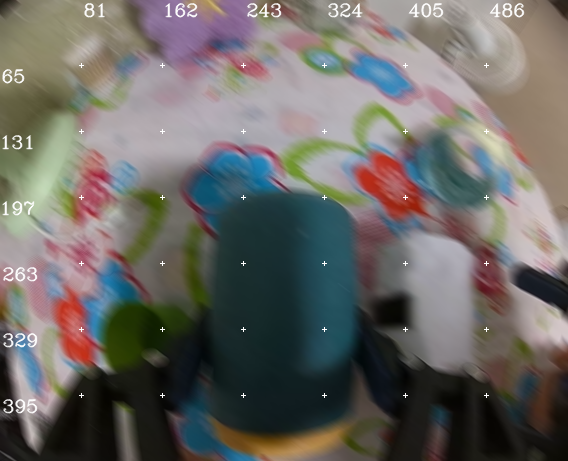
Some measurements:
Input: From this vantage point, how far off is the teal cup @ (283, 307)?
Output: 7.8 centimetres
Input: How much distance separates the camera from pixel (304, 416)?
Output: 6.8 centimetres
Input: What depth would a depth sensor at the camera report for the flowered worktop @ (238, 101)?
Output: 20.2 centimetres
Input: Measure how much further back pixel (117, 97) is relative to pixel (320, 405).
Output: 13.6 centimetres
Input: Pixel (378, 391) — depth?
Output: 6.9 centimetres
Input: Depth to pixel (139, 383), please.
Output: 5.7 centimetres
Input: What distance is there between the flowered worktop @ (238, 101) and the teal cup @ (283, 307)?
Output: 19.7 centimetres
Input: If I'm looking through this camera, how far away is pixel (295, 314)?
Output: 7.8 centimetres
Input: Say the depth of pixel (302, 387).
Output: 7.1 centimetres
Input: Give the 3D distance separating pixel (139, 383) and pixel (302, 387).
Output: 5.6 centimetres
